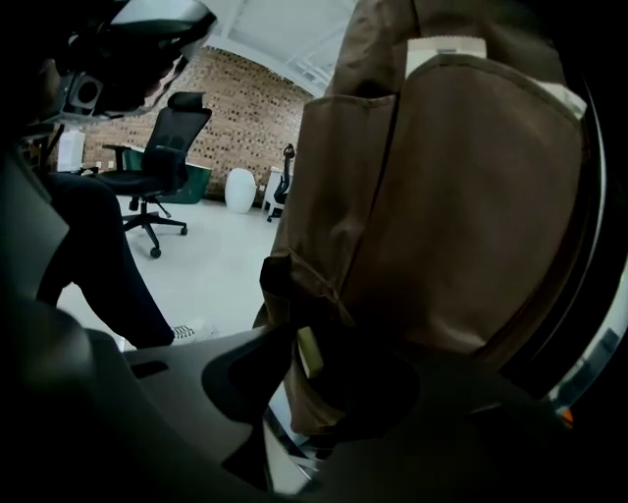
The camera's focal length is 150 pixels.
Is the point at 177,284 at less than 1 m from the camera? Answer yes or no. Yes
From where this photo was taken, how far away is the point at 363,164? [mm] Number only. 107
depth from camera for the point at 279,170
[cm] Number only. 234.4
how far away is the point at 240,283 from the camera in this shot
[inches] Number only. 33.0
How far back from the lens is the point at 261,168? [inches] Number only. 89.9
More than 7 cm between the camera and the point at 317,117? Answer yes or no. Yes
